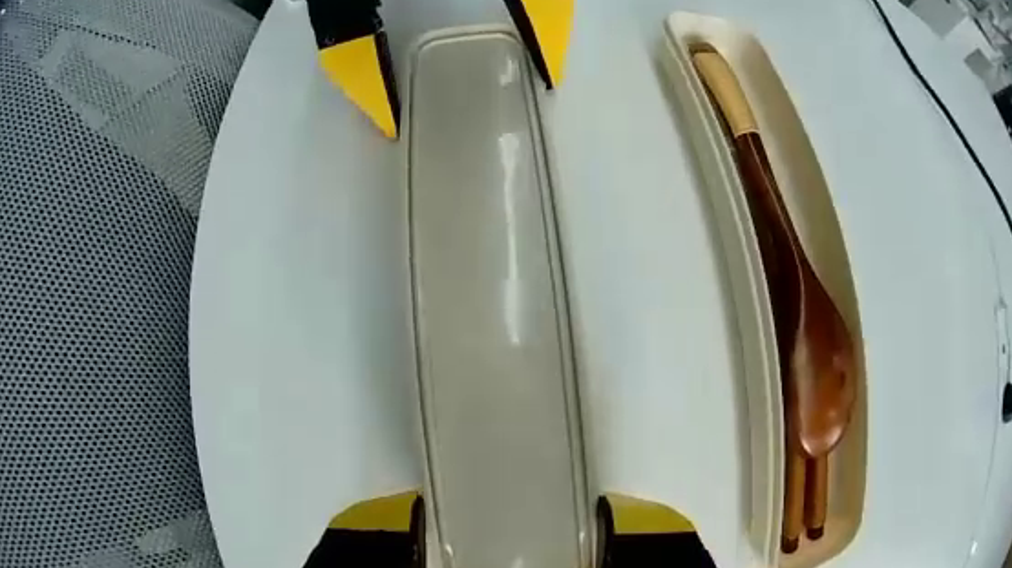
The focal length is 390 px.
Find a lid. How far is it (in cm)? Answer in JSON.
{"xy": [486, 302], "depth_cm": 12.9}
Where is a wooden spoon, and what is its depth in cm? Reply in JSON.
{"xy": [806, 335], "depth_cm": 10.3}
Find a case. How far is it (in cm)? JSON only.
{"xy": [731, 256], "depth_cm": 12.1}
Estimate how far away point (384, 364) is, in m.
0.13
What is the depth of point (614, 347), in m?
0.13
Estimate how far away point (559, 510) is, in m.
0.12
